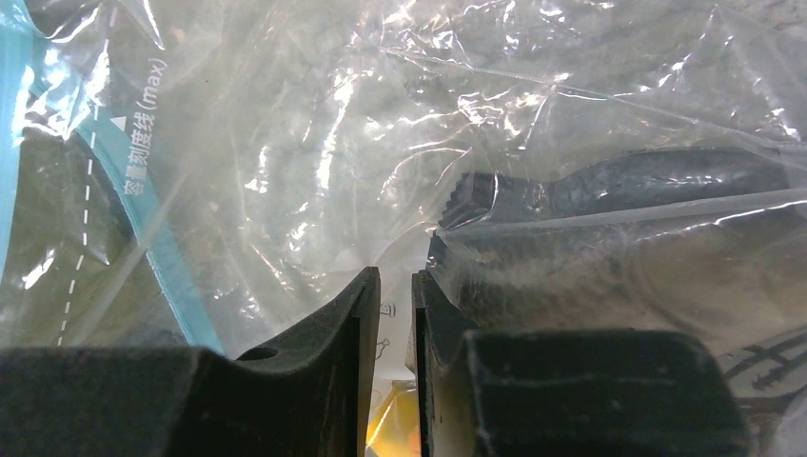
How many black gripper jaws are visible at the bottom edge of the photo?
There are two black gripper jaws visible at the bottom edge.
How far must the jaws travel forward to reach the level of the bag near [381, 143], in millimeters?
Roughly 48mm ahead of the tips.
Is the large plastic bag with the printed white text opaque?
No, the plastic bag is transparent.
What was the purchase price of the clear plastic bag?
The purchase price of the clear plastic bag cannot be determined from the photo.
